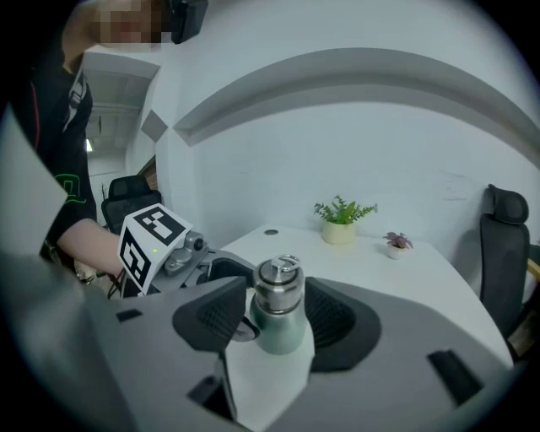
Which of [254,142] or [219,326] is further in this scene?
[254,142]

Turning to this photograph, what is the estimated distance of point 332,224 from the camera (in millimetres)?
433

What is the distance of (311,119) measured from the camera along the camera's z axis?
1.521ft

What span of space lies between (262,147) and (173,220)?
1.914 feet

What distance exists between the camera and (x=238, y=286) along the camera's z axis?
9.3cm

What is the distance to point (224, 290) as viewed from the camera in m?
0.078

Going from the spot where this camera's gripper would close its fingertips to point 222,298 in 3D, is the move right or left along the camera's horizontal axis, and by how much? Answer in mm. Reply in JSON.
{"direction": "left", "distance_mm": 27}

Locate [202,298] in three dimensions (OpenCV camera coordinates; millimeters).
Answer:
(-42, 49, 61)

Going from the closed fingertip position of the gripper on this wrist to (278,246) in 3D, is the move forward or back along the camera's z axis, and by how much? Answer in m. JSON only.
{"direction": "forward", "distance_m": 0.350}

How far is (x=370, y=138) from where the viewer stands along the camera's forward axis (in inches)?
15.04

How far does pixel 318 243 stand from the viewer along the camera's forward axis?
1.515 feet

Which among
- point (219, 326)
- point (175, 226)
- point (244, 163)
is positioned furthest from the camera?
point (244, 163)

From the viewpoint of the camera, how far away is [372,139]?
38.0cm

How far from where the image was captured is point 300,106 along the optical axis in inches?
18.31

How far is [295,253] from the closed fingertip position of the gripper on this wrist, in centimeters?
32.1

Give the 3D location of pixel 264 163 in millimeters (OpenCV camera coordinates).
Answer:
(-45, -265, 619)

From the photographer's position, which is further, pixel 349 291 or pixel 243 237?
pixel 243 237

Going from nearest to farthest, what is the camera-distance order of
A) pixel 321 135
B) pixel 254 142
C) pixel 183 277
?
pixel 183 277
pixel 321 135
pixel 254 142

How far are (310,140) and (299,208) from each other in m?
0.315

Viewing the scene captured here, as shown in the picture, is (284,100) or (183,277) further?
(284,100)

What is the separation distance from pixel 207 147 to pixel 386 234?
1159 millimetres

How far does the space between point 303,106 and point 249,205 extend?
578 mm

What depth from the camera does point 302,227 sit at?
0.612 meters

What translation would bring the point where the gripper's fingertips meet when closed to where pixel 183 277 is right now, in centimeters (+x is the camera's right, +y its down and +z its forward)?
(-9.4, 1.7, 1.1)

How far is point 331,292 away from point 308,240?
1.394 feet

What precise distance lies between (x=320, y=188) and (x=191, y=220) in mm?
1020

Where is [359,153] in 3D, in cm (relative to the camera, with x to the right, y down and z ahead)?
(34.2, -24.7, 42.0)
